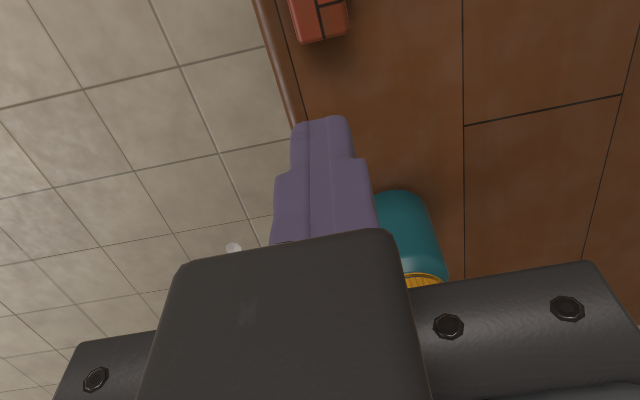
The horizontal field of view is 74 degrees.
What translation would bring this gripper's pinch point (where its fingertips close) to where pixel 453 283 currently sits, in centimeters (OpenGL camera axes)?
(2.0, -3.3, 8.5)

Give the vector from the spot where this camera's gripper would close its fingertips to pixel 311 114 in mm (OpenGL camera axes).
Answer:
(-10, 59, -228)

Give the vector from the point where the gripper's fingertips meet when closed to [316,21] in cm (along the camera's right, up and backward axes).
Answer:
(-0.5, 11.0, -14.8)

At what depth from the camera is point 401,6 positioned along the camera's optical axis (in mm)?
328

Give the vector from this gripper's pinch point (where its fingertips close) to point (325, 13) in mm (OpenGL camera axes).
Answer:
(2, 114, -144)

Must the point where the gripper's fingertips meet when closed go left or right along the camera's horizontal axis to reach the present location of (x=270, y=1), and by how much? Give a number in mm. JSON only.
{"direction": "left", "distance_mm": 40}

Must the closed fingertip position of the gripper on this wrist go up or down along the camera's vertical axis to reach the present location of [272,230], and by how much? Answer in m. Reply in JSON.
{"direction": "down", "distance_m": 0.026}

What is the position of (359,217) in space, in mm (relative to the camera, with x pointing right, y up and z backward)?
(10, -4, -104)

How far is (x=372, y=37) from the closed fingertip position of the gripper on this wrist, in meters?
0.22

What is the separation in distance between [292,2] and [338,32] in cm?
3.9

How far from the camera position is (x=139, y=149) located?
4.493ft

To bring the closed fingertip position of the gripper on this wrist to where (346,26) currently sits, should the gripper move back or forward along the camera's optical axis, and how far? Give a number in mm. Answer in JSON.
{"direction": "forward", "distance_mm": 151}

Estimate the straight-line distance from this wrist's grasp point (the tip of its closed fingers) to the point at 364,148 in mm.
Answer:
258

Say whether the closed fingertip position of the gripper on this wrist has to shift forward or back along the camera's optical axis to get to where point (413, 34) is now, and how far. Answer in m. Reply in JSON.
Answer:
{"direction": "forward", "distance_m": 0.185}

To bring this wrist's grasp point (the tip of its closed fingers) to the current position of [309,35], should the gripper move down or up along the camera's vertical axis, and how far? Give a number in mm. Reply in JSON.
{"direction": "up", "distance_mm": 102}

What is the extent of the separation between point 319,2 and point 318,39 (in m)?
0.03

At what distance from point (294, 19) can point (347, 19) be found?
3.8 centimetres

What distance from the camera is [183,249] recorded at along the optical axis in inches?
65.66

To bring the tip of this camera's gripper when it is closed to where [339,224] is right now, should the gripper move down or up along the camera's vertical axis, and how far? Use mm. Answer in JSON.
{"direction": "down", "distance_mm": 24}

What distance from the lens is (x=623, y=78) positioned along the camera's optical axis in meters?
0.37
